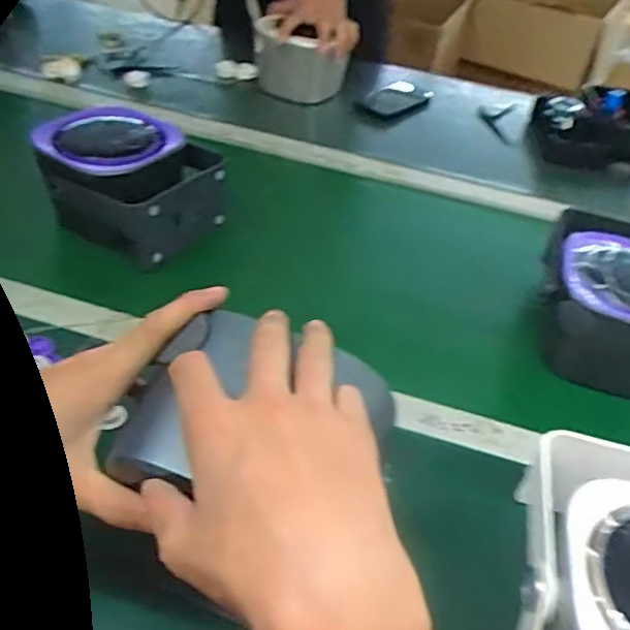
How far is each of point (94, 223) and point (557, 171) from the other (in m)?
0.713

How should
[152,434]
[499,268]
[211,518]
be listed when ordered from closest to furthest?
[211,518] → [152,434] → [499,268]

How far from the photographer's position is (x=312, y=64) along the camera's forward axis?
1033mm

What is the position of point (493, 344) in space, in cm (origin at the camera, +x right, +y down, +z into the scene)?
(20.3, 3.4, 72.2)

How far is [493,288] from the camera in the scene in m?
0.742

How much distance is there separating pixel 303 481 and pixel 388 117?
923 millimetres

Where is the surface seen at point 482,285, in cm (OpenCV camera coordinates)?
(19.8, -3.5, 74.9)

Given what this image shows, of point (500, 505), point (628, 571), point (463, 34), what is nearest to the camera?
point (628, 571)

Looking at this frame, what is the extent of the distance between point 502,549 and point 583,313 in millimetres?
226

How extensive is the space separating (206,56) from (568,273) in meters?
0.805

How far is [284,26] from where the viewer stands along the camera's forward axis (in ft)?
3.322

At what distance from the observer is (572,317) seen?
23.16 inches

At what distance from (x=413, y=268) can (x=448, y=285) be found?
0.186 feet

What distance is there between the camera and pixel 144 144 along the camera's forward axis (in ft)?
2.314

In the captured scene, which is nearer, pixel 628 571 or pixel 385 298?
pixel 628 571

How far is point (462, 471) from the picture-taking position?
534 millimetres

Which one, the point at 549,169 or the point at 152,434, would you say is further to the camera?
the point at 549,169

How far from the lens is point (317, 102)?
105.2cm

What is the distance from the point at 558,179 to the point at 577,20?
106.9cm

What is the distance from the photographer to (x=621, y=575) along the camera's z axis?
36.3cm

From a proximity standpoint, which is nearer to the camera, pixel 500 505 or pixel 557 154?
pixel 500 505

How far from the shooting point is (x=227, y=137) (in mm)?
964

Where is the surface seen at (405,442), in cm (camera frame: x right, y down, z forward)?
(7.8, 11.0, 54.6)
